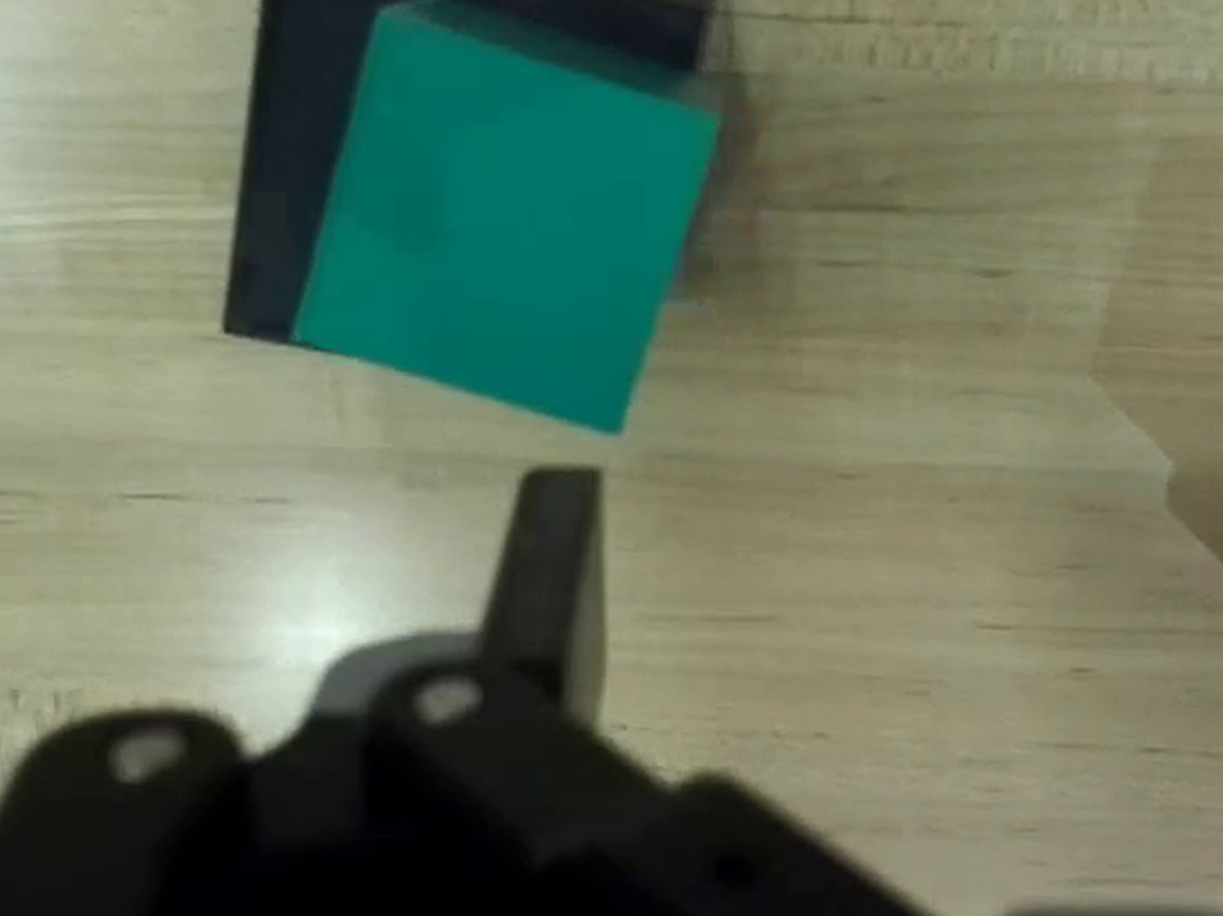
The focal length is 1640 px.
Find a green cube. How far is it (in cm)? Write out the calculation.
Pixel: (529, 144)
Edges: (342, 161), (679, 259)
Apparent size = √((679 - 342)² + (259 - 161)²) = 351 px
True size ≈ 4.4 cm
Depth = focal length × true size / apparent size = 1640 × 4.4 / 351 = 20.6 cm
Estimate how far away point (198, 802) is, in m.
0.100
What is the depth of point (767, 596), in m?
0.349
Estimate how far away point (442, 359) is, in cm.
21.3
